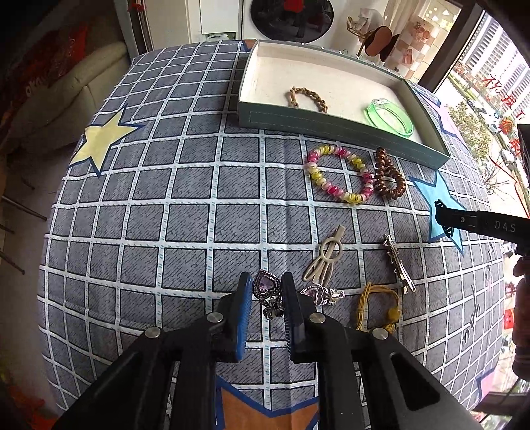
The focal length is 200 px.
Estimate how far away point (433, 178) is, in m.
0.21
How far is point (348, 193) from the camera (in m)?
0.18
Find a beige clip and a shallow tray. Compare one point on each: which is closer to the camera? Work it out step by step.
Beige clip: pixel (321, 269), depth ≈ 15.9 cm
Shallow tray: pixel (348, 84), depth ≈ 25.6 cm
Comparison: 15.9 < 25.6
Closer to the camera: beige clip
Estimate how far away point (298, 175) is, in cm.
18.8
